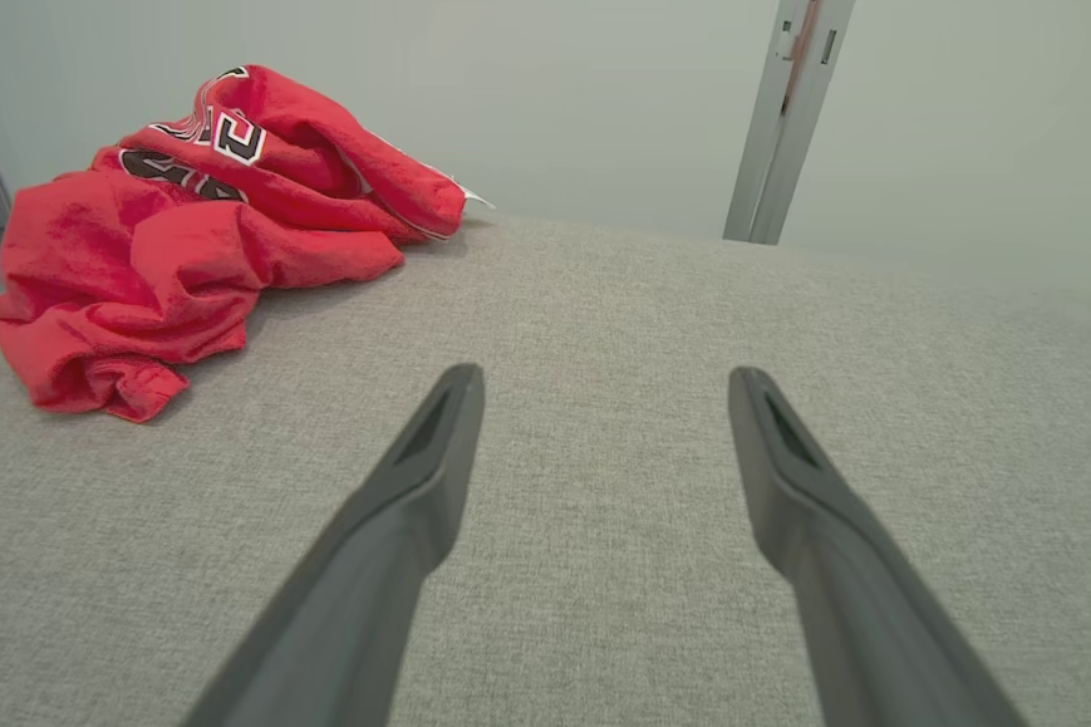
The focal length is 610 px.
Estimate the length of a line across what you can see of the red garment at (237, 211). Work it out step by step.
Actual size ≈ 20.1 cm
Endpoints: (4, 354), (368, 132)
Apparent size = √((368 - 4)² + (354 - 132)²) = 426 px
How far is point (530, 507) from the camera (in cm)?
23.5
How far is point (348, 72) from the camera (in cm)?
70.3
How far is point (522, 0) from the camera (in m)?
0.655
